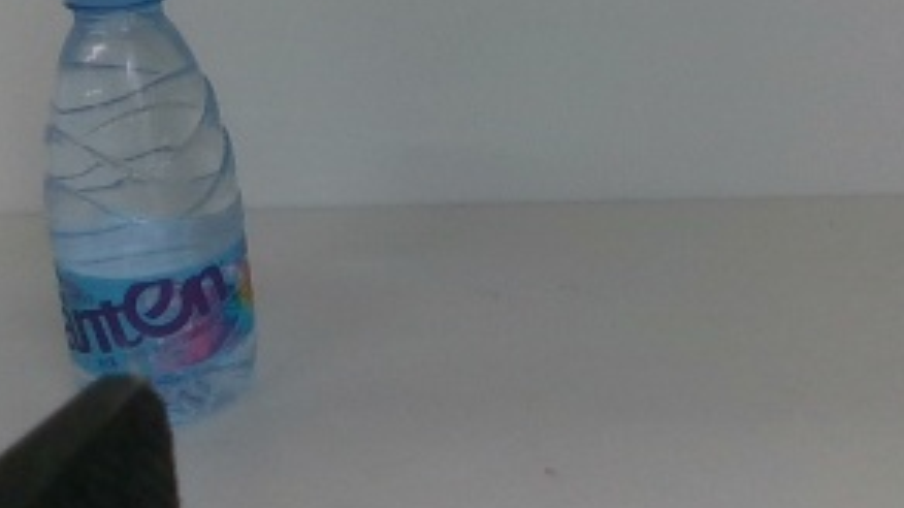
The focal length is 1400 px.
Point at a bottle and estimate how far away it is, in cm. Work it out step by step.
Location: (143, 205)
Edges: (44, 200), (234, 171)
Size in the image = sqrt((234 - 44)^2 + (200 - 171)^2) = 192 px
Real size ≈ 6.3 cm
Depth = focal length * real size / size in the image = 1400 * 6.3 / 192 = 45.9 cm
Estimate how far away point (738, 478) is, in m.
0.449
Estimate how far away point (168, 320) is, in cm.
47.6
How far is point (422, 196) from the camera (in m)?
0.670
